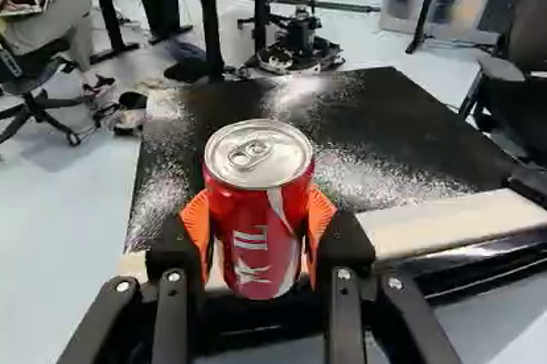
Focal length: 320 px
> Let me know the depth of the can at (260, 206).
The depth is 15.6 cm.
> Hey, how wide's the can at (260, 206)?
roughly 5.1 cm
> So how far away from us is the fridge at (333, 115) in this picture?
That's 48.3 cm.
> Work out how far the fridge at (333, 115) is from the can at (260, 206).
Roughly 35.5 cm in a straight line.
